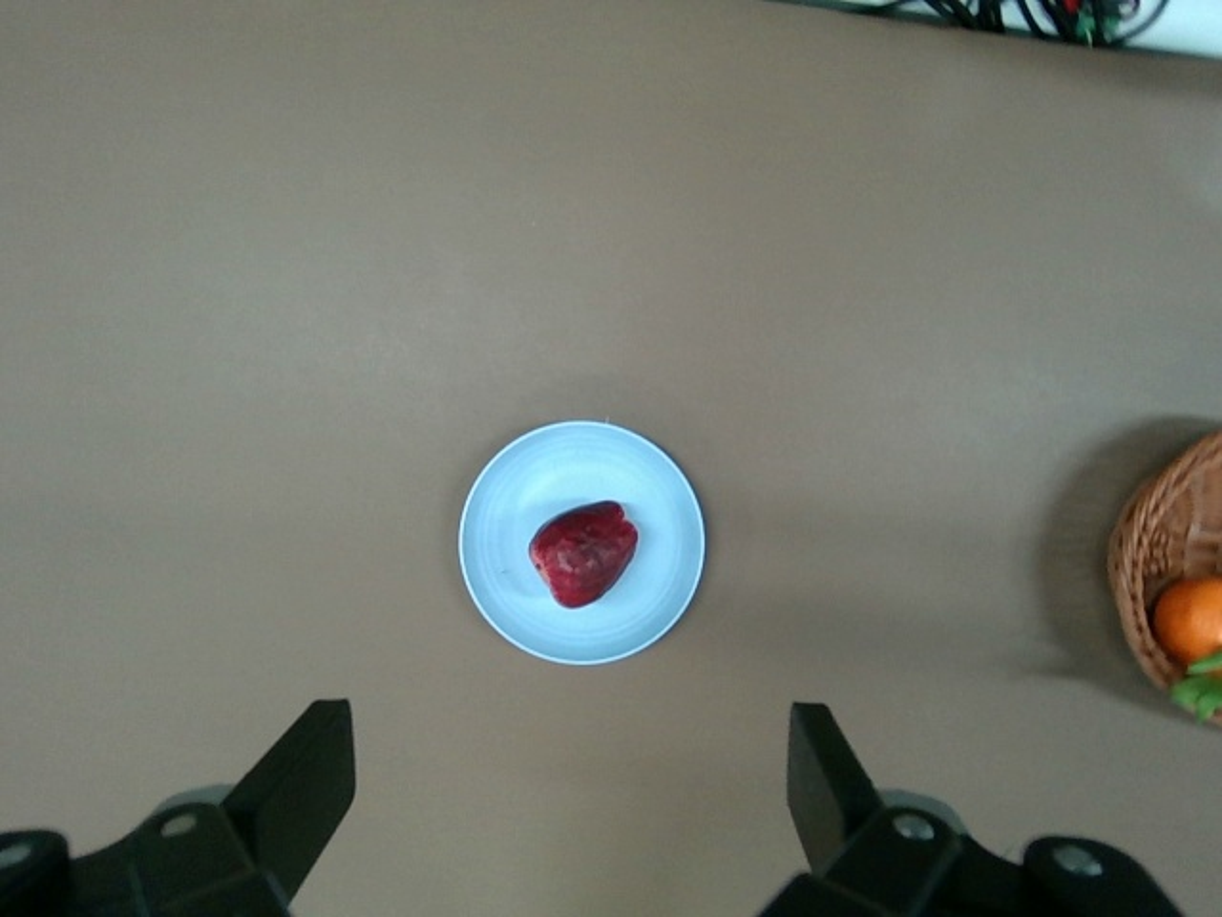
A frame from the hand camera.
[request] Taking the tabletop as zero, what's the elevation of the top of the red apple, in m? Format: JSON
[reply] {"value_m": 0.098}
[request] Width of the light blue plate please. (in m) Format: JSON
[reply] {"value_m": 0.198}
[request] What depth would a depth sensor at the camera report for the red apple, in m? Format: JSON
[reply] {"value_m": 0.531}
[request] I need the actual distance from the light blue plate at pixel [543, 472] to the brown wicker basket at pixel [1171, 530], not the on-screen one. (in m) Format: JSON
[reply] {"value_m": 0.498}
